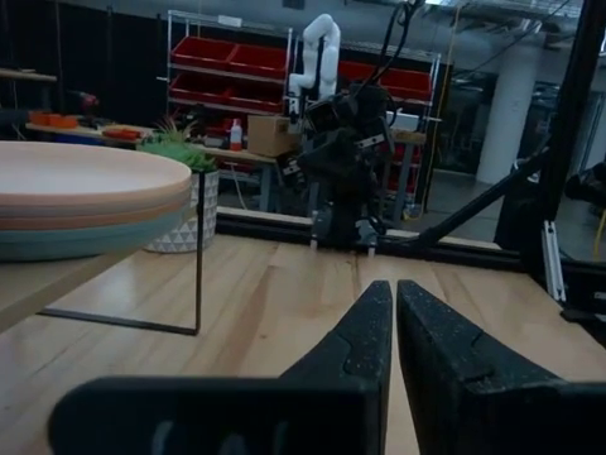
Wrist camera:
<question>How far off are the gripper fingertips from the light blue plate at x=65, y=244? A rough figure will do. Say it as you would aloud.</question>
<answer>twenty-two centimetres</answer>
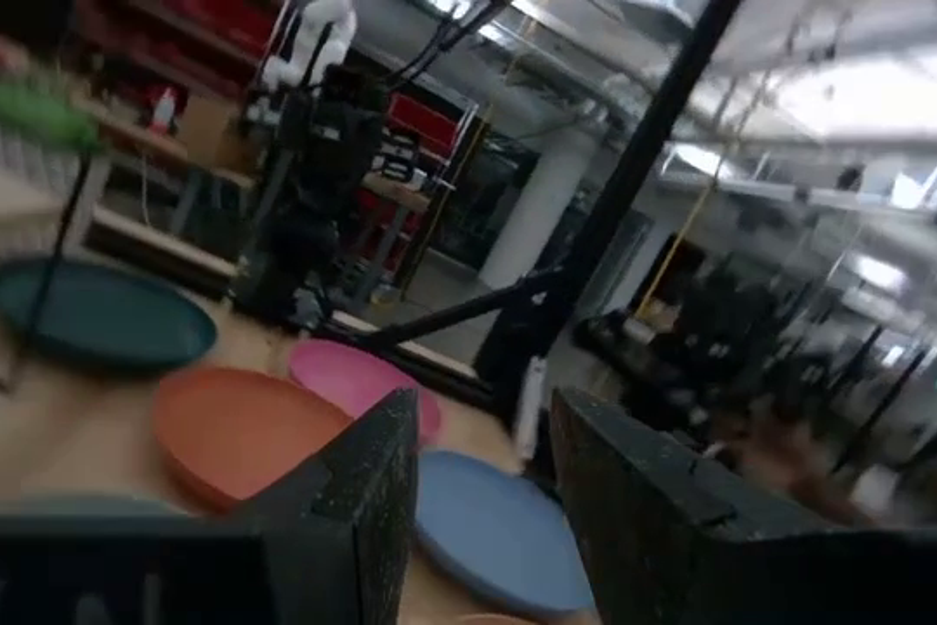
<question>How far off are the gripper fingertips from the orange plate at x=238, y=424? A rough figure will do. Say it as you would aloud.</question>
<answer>forty-four centimetres</answer>
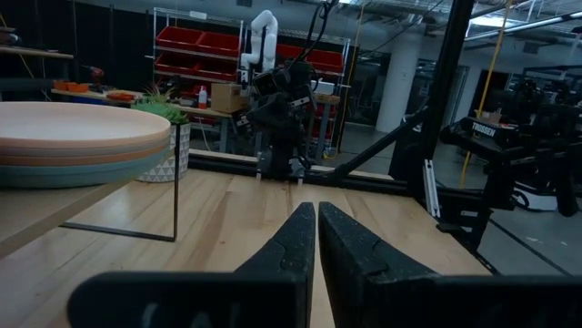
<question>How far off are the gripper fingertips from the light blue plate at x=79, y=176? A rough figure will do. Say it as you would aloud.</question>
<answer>twenty-two centimetres</answer>
